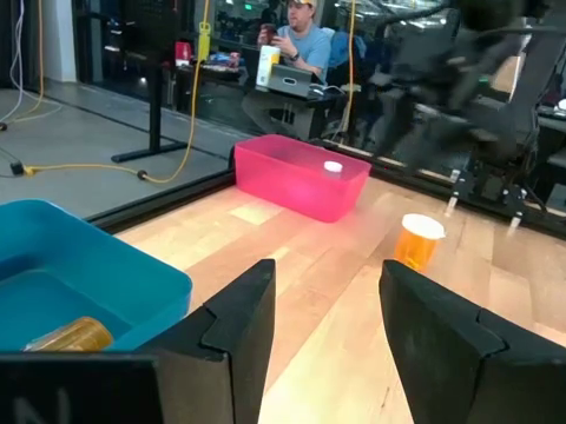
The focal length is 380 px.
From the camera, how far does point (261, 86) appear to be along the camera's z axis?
226.0 centimetres

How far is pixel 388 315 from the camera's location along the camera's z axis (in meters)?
0.094

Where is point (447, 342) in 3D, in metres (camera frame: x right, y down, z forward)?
(0.029, 0.023, 0.065)

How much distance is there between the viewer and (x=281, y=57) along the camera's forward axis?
2273mm

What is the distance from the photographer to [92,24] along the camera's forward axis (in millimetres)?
4092

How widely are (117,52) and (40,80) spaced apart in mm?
1931

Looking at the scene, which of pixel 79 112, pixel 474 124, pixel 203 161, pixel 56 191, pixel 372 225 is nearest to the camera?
pixel 474 124

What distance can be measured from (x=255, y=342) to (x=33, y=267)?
1.104 feet

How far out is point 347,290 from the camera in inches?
15.70

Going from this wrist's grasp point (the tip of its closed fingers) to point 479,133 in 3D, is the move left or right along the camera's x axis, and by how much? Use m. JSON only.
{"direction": "right", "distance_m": 0.184}

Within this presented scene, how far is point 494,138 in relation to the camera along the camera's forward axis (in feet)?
1.236

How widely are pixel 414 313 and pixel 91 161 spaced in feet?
9.886

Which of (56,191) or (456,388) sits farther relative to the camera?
(56,191)

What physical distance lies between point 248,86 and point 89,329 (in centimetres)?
225.6

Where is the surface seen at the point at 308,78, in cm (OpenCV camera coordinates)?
(14.4, -75.3, 215.2)

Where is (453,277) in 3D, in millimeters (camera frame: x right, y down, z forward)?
(210, 81, 461)

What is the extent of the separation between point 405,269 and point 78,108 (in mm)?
4455

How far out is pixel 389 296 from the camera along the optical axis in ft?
0.304

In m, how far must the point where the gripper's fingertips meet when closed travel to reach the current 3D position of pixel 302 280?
0.296

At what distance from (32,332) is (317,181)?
1.166 ft

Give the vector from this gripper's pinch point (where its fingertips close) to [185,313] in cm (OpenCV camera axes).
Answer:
(-7.9, 4.9, 15.0)

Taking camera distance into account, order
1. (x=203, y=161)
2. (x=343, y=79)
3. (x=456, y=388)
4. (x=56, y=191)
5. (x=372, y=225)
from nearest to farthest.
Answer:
(x=456, y=388) < (x=372, y=225) < (x=56, y=191) < (x=343, y=79) < (x=203, y=161)

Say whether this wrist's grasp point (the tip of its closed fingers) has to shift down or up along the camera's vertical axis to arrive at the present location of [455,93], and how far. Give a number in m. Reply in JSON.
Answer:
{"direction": "up", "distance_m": 0.140}

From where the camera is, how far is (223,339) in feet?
0.209

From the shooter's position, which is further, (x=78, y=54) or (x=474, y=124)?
(x=78, y=54)

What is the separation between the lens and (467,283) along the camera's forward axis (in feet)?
1.492

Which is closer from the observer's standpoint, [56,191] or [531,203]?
[531,203]
